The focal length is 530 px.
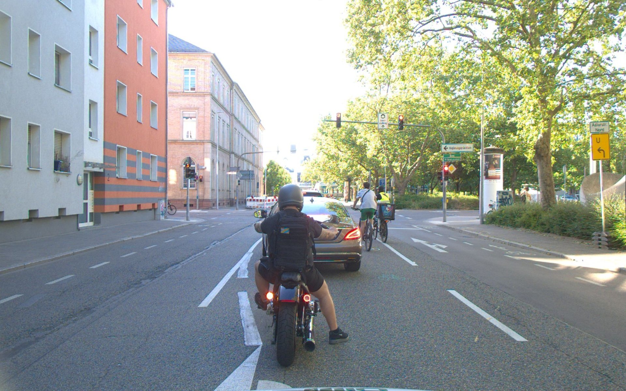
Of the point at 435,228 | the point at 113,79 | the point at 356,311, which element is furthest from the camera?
the point at 435,228

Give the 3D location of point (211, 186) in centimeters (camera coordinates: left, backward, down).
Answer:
(983, -4848, -48)

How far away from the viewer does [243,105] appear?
7104 centimetres

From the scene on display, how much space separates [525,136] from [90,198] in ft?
59.5

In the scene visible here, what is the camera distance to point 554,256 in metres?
14.1

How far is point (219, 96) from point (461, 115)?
2417cm

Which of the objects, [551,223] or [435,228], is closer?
[551,223]

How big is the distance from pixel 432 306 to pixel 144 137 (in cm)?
2277

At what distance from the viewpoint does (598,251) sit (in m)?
14.4

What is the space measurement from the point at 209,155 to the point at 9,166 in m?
33.3

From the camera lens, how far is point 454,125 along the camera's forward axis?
1967 inches

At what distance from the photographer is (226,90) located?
56964mm

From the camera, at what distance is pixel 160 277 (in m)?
10.00

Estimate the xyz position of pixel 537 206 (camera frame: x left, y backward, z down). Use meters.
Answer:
(-8.78, -21.06, 0.55)

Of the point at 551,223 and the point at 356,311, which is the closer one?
the point at 356,311

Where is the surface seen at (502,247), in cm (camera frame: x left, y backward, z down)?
(-572, -1629, 164)

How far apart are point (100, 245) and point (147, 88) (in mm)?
13941

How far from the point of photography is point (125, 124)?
2422 centimetres

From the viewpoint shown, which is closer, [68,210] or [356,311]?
[356,311]

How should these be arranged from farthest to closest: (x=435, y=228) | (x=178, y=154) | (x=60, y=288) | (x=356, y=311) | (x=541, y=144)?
1. (x=178, y=154)
2. (x=435, y=228)
3. (x=541, y=144)
4. (x=60, y=288)
5. (x=356, y=311)

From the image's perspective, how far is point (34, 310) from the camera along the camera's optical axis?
7.19 metres

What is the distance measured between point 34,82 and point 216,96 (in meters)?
35.6

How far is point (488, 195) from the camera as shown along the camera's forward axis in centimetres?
3222
